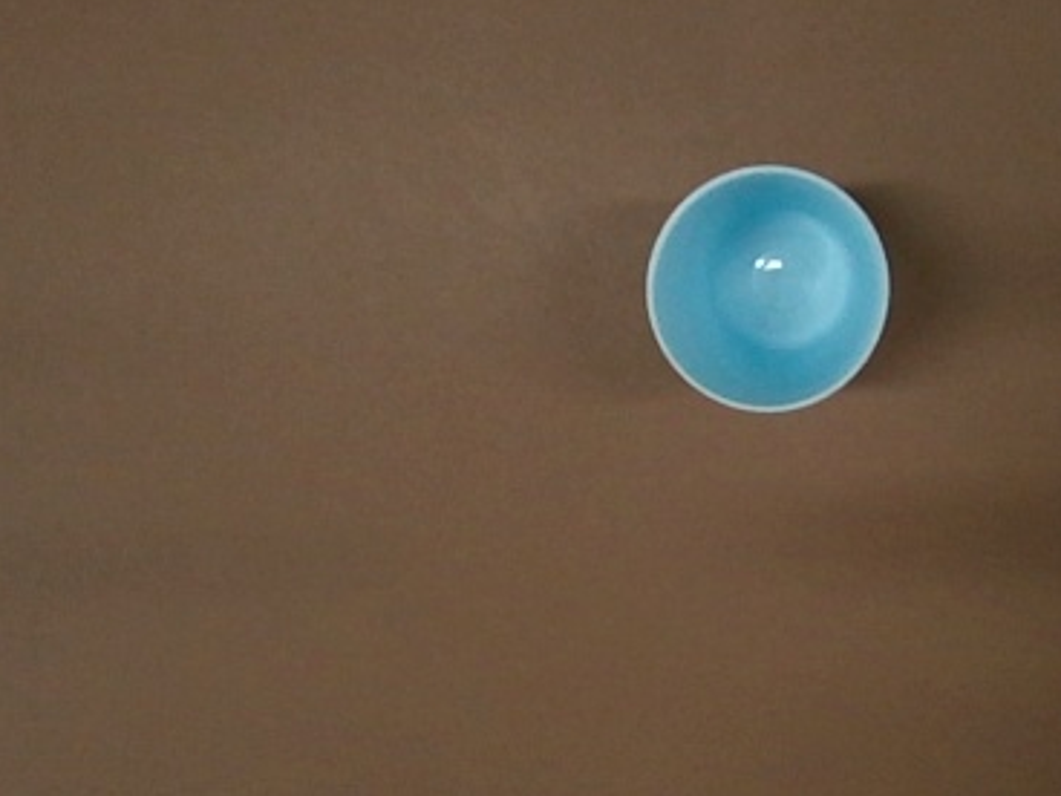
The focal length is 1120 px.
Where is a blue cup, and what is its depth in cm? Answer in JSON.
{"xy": [765, 269], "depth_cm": 42.5}
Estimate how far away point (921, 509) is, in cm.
44.1
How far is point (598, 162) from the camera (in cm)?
43.3
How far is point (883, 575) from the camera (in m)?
0.449
